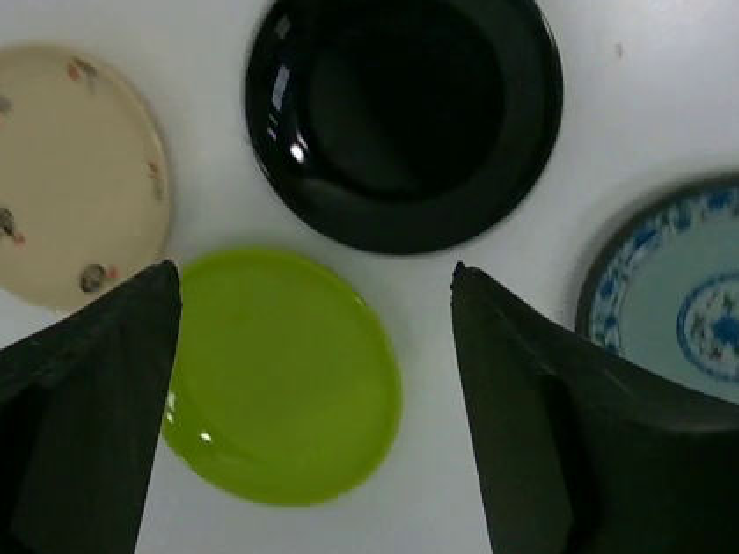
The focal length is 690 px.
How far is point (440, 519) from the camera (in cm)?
37.7
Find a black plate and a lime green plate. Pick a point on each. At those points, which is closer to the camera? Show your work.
Black plate: at (402, 92), depth ~ 32.7 cm
Lime green plate: at (285, 386), depth ~ 37.9 cm
Compare the depths: 32.7 < 37.9
Closer to the camera: black plate
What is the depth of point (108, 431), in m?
0.11
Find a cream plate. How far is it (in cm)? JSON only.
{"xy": [50, 157], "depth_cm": 39.1}
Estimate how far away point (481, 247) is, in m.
0.34
